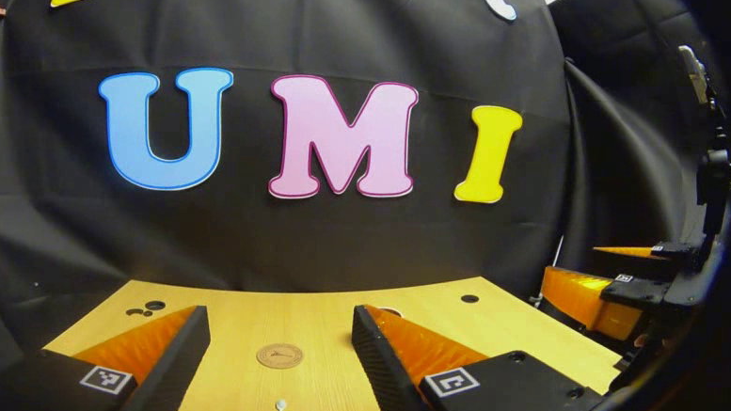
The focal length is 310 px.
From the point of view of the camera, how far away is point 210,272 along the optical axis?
2.232ft

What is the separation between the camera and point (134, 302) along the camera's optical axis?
52.6 cm

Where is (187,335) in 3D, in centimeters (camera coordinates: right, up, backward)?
(-7.1, -6.7, -10.3)

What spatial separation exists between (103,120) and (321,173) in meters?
0.539

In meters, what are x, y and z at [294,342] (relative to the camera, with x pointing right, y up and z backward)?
(-0.120, -0.312, -0.531)

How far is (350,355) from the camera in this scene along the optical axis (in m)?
0.506

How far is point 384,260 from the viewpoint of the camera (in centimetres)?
78.7

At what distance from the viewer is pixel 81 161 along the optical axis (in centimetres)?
46.1

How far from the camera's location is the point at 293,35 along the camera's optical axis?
1.870ft

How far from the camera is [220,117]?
1.843 feet

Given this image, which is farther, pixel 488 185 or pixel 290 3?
pixel 488 185

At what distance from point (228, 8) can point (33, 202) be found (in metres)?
0.749

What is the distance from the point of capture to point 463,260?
861 mm

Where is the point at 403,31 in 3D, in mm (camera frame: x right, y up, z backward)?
(124, 482, -640)

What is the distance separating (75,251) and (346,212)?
71.9cm

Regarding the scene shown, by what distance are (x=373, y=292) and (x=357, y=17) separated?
0.807 meters

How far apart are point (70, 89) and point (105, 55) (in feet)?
0.447

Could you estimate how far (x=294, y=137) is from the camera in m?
0.628

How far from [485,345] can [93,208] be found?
957 mm

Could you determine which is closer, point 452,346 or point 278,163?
point 452,346

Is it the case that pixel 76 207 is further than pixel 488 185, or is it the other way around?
pixel 488 185
